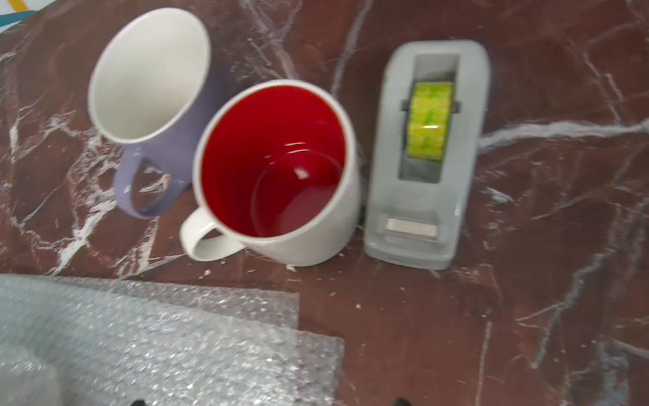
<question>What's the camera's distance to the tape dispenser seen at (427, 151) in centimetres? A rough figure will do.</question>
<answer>19</answer>
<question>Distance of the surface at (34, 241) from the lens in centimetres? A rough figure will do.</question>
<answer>28</answer>
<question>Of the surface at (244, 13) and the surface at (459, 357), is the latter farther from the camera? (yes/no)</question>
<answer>no</answer>
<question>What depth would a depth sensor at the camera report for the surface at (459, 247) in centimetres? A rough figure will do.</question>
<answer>22</answer>
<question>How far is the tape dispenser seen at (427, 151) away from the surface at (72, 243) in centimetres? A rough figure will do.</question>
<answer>30</answer>
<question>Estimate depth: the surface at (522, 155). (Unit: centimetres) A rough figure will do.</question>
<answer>24</answer>
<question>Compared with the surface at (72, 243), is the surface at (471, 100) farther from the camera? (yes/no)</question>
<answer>no</answer>
